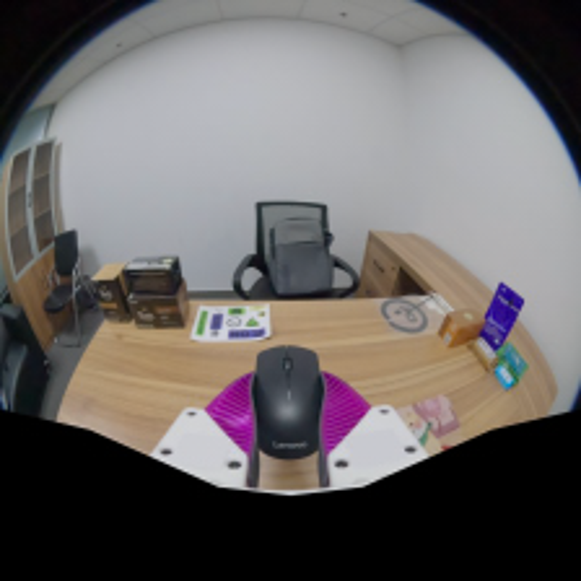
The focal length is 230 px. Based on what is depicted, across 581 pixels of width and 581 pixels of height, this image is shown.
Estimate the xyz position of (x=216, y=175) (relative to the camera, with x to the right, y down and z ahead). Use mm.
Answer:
(-520, -801, 1385)

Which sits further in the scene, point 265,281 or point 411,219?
point 411,219

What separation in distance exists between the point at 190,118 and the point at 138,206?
0.78 metres

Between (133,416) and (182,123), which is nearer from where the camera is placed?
(133,416)

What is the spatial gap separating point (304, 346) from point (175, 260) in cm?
36.4

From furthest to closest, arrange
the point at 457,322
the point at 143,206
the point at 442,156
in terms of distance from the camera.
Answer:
1. the point at 143,206
2. the point at 442,156
3. the point at 457,322

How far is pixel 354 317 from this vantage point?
0.61 metres

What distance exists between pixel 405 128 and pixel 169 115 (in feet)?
5.90

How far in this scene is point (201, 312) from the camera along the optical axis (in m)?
0.59

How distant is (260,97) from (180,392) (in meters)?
1.68

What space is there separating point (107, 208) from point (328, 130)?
184.6cm

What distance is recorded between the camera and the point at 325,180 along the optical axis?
4.899 ft

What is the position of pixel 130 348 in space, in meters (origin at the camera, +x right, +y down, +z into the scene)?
(-0.394, 0.146, 0.441)

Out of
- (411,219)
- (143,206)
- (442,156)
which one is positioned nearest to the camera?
(442,156)

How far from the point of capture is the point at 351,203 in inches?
62.90

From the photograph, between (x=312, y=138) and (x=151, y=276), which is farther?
(x=312, y=138)

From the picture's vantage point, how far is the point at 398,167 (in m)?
1.46

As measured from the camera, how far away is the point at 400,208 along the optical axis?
1.64 m

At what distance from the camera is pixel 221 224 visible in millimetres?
1583

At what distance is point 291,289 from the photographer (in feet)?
3.72

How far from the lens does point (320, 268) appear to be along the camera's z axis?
117.9 cm

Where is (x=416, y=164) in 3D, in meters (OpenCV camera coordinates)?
(0.960, -0.956, 1.343)

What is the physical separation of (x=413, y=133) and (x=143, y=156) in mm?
2064
